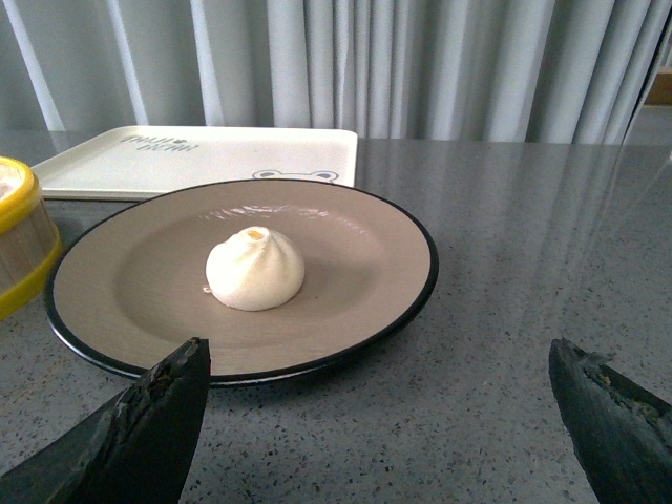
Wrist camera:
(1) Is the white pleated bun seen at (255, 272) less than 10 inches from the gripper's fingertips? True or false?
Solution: true
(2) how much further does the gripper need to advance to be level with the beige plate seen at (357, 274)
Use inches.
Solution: Roughly 5.9 inches.
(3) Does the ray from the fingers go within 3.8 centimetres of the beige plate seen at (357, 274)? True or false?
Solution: false
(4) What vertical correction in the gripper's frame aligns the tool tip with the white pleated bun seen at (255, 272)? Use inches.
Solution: 2.0 inches down.
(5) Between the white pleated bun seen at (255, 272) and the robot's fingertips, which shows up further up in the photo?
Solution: The white pleated bun seen at (255, 272).
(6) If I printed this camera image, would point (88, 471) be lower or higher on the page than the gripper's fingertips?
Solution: Lower.
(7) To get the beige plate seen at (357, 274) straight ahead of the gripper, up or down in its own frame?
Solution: Down.
